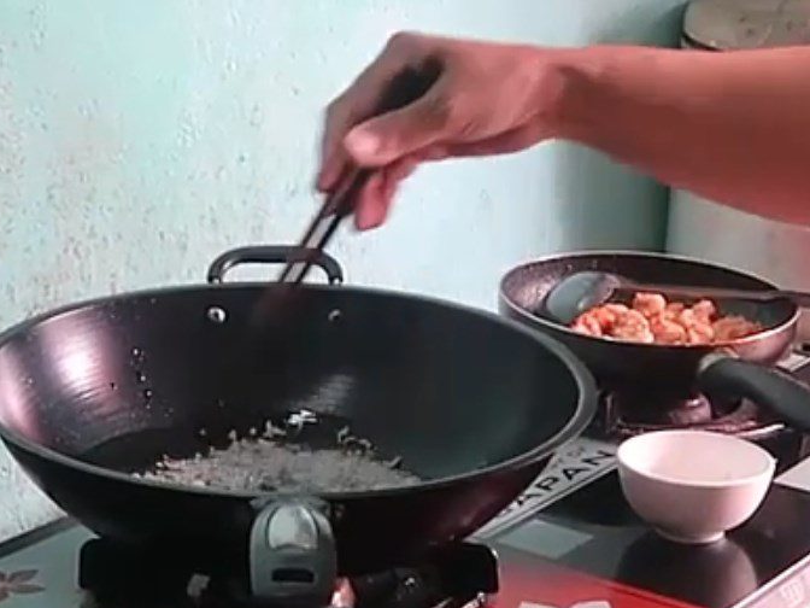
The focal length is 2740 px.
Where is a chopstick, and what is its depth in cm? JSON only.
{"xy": [357, 176], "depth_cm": 152.3}
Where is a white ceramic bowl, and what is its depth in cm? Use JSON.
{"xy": [693, 481], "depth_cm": 157.0}
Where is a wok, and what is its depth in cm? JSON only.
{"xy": [311, 363], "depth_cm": 163.4}
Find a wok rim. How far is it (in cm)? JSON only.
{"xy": [251, 495], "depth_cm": 133.9}
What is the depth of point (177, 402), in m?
1.61
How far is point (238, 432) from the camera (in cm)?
161.2
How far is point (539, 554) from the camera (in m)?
1.56
